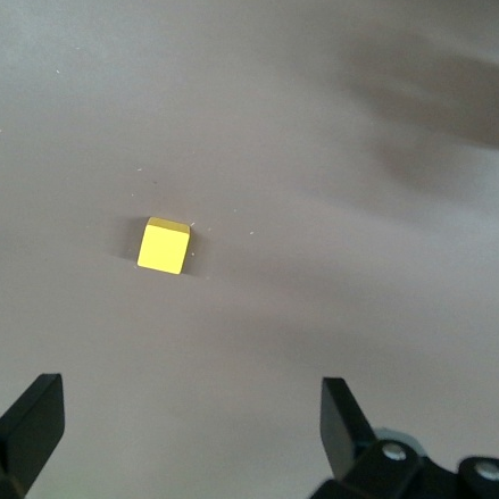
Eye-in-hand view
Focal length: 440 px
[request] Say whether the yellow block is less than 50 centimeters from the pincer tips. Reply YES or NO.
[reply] YES
